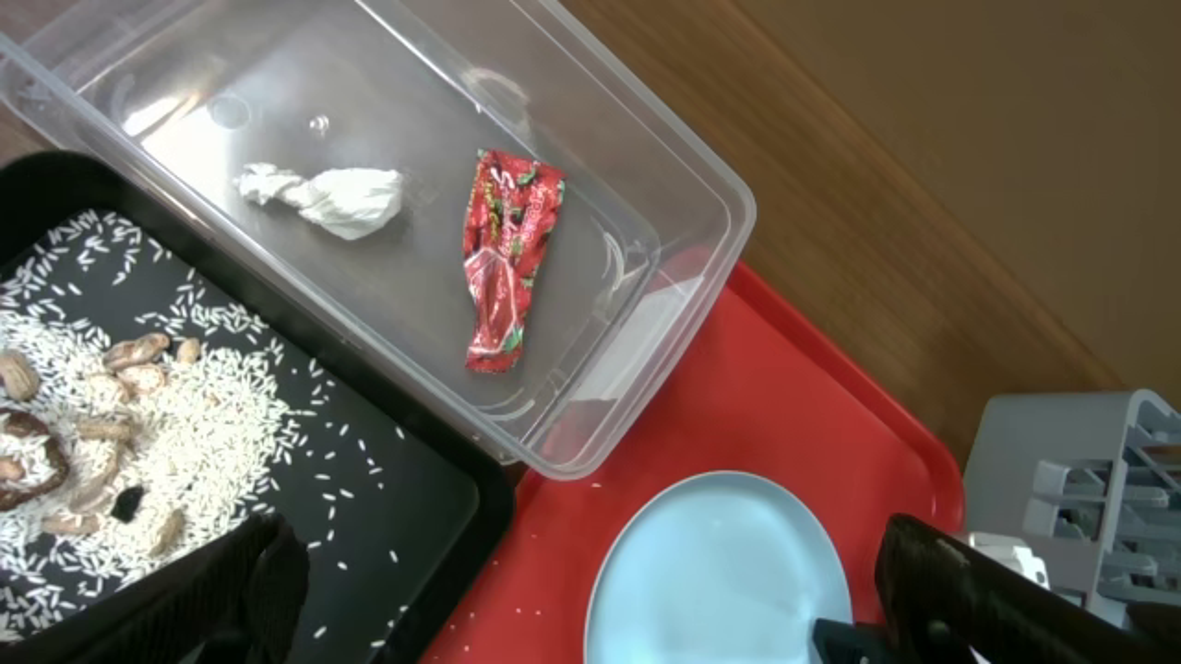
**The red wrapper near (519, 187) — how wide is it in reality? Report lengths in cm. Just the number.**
4.2

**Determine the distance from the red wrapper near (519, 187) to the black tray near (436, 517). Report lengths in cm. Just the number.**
19.6

